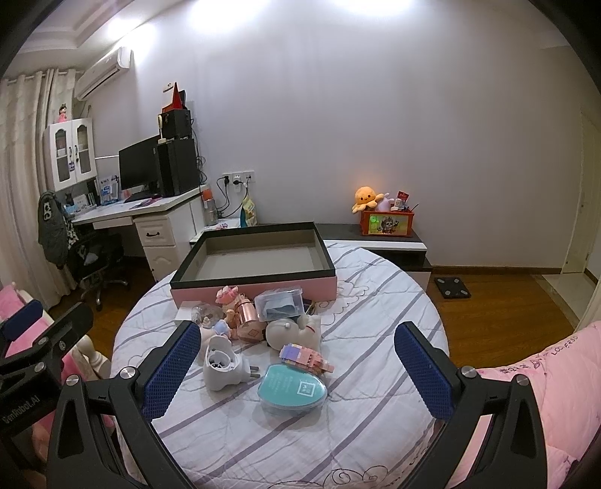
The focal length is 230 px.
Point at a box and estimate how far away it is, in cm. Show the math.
Pixel: (374, 223)
Edge pixels: (386, 235), (387, 211)
Size in pixels = sqrt((387 - 386)^2 + (235 - 211)^2) = 24 px
True size ≈ 14.6 cm
Distance = focal length * true size / size in pixels = 230 * 14.6 / 24 = 139.9 cm
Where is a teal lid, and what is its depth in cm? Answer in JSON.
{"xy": [286, 388], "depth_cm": 21.1}
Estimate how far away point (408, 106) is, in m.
1.159
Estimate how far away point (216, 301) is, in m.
0.348
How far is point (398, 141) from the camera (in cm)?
128.8
